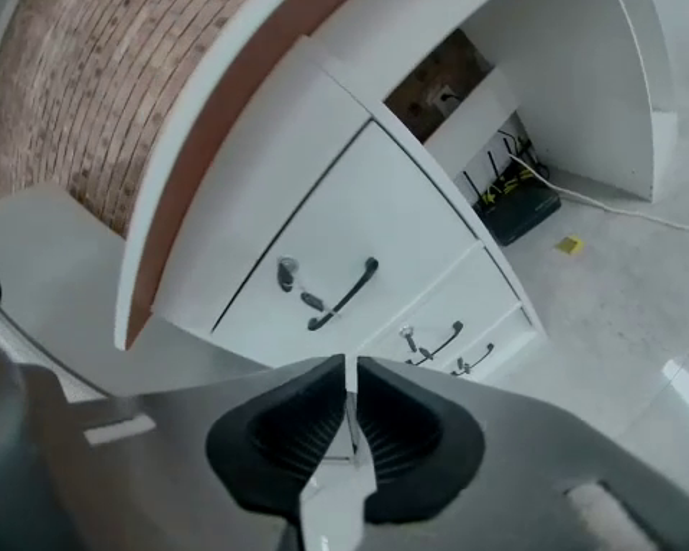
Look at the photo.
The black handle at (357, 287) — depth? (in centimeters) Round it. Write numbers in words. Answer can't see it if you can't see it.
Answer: twenty-three centimetres
